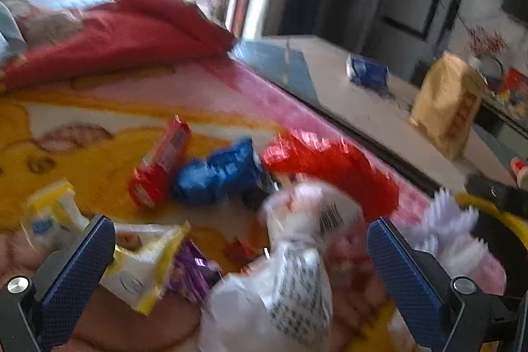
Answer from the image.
> Tell me how long the blue wrapper located at (x=232, y=169) is, end to end.
(a) 0.16 m
(b) 0.04 m
(c) 0.08 m
(d) 0.33 m
(c) 0.08 m
> Quick one: depth of the purple wrapper located at (x=195, y=274)?
(a) 0.18 m
(b) 1.35 m
(c) 0.69 m
(d) 0.36 m
(a) 0.18 m
> The white plastic bag located at (x=265, y=324) and the blue wrapper located at (x=232, y=169): which one is nearer to the camera?
(a) the white plastic bag
(b) the blue wrapper
(a) the white plastic bag
> How far from the camera would you say the red plastic bag located at (x=338, y=163) is?
(a) 0.05 m
(b) 0.11 m
(c) 0.24 m
(c) 0.24 m
